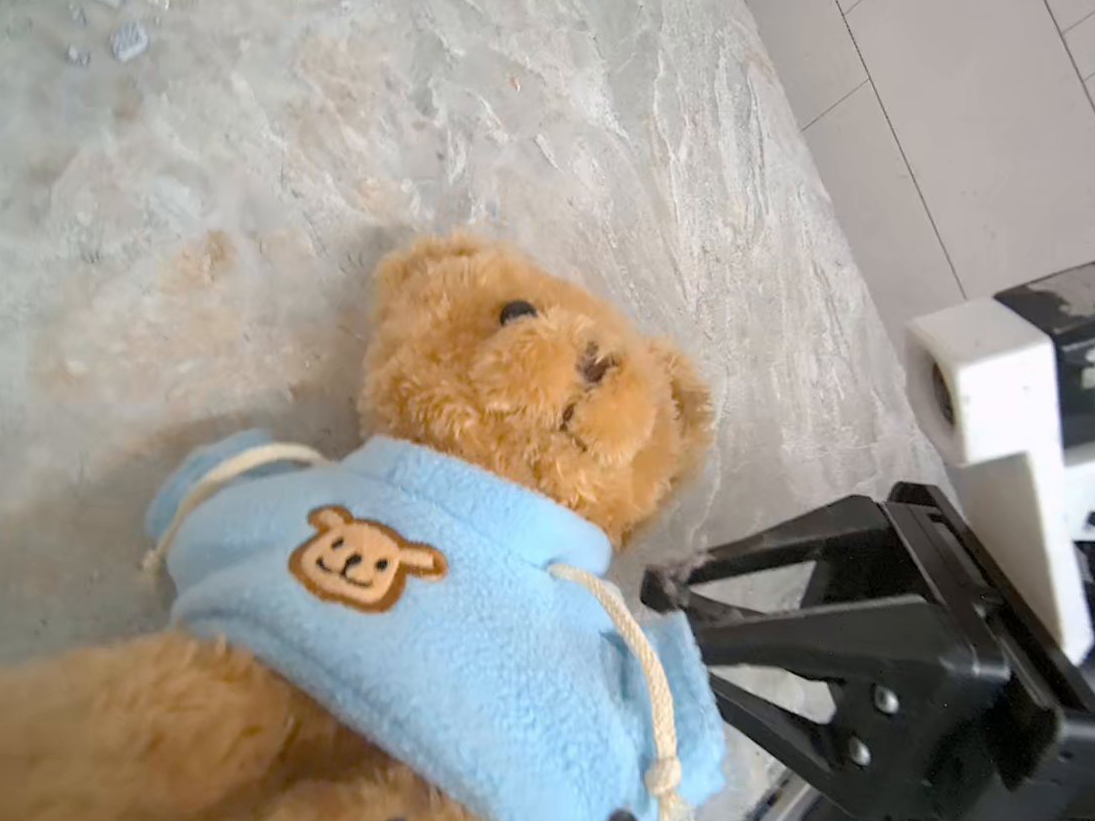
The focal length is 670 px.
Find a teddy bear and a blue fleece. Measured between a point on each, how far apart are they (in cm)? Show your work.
Teddy bear: at (162, 804), depth ≈ 14.6 cm
Blue fleece: at (489, 679), depth ≈ 16.4 cm
Offset in the image plane ≈ 7.3 cm
Depth offset = 16.4 - 14.6 = 1.8 cm
Straight-line distance = √(offset in the image plane² + depth offset²) = √(7.3² + 1.8²) = 7.5 cm
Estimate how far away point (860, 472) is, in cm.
50.4
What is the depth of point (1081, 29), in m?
0.506
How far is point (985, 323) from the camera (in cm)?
15.8
